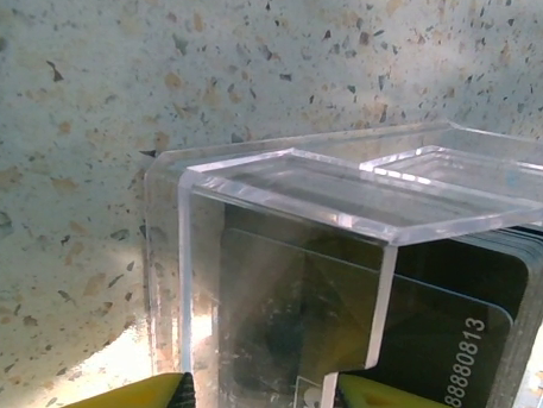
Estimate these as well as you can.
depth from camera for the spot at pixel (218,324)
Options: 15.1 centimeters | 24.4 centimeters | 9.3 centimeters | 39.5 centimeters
9.3 centimeters
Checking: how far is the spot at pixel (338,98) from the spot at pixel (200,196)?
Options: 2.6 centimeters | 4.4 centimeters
4.4 centimeters
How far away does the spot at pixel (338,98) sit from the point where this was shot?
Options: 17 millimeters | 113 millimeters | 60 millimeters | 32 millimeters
113 millimeters
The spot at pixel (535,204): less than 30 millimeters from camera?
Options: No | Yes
No
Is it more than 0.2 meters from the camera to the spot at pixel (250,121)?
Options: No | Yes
No
